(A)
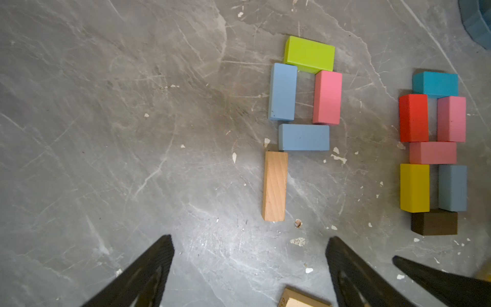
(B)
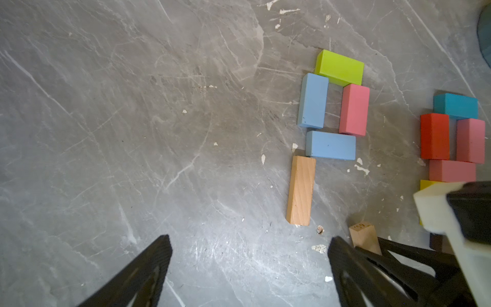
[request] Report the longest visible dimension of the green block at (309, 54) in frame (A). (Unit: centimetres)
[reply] 6.3
